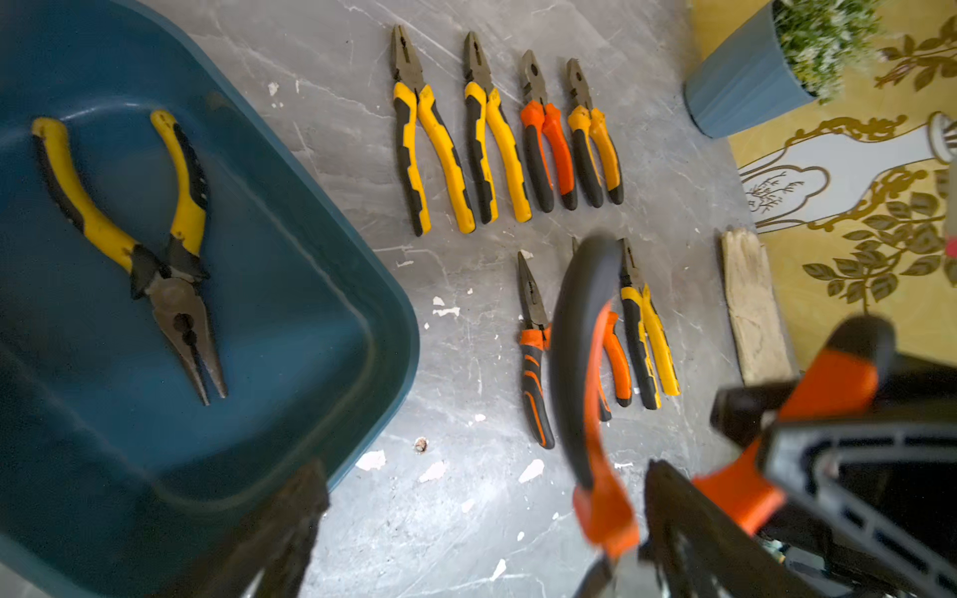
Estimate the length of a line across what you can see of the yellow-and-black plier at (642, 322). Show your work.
Physical size: about 16.2 cm
Edges: (621, 238), (658, 385)
Apparent size = sqrt((658 - 621)^2 + (385 - 238)^2) = 152 px
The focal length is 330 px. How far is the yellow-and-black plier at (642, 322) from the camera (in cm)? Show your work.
Distance = focal length * physical size / apparent size = 330 * 16.2 / 152 = 35.2 cm
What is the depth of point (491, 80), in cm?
32.0
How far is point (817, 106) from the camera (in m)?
0.53
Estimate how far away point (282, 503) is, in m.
0.08
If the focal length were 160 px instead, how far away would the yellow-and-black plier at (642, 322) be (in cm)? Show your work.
Distance = focal length * physical size / apparent size = 160 * 16.2 / 152 = 17.1 cm
